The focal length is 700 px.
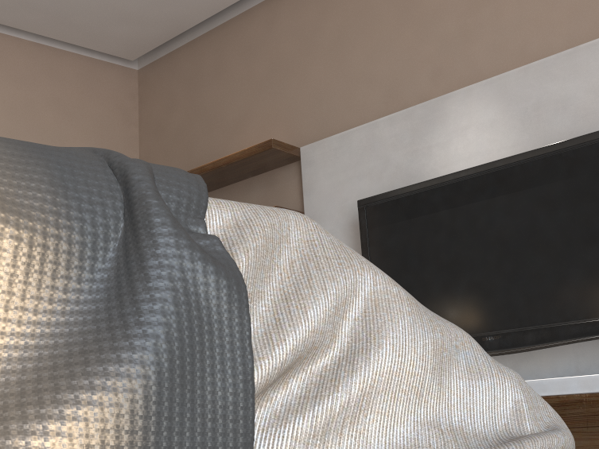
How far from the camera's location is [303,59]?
3.57m

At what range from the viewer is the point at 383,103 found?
3184 mm

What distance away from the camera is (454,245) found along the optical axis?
262 centimetres

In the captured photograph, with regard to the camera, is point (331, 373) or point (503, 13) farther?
point (503, 13)

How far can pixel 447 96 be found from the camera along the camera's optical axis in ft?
9.54

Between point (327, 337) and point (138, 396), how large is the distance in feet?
0.64

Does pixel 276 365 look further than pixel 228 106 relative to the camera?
No

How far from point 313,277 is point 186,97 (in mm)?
3702

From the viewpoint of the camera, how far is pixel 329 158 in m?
3.30

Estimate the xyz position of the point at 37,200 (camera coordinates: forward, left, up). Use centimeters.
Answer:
(48, 17, 2)

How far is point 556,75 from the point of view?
8.50ft

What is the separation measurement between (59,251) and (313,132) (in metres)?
3.02

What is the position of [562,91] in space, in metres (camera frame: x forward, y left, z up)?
(2.56, -0.98, 0.50)

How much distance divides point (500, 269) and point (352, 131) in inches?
42.0

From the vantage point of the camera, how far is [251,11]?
12.7 ft

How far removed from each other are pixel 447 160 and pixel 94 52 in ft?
8.23

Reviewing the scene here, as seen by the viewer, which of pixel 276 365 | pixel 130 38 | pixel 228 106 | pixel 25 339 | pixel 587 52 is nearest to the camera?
pixel 25 339

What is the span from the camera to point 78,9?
386 centimetres

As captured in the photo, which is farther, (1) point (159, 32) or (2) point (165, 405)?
(1) point (159, 32)

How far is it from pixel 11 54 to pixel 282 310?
13.0 feet

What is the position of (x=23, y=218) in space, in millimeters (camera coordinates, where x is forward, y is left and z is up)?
(460, 174, 3)

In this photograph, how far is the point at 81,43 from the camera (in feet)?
13.8

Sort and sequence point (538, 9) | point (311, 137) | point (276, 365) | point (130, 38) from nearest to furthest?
point (276, 365), point (538, 9), point (311, 137), point (130, 38)
